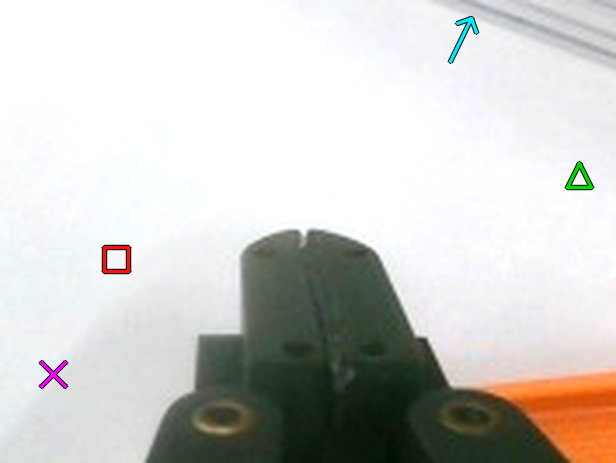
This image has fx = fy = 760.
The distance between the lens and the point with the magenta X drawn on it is 11.4 centimeters.
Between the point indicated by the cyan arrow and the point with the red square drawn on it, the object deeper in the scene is the point indicated by the cyan arrow.
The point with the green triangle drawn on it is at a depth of 14.9 centimeters.
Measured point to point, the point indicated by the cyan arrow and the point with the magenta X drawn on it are 11.7 centimeters apart.
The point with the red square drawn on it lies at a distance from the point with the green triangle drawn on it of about 8.8 centimeters.
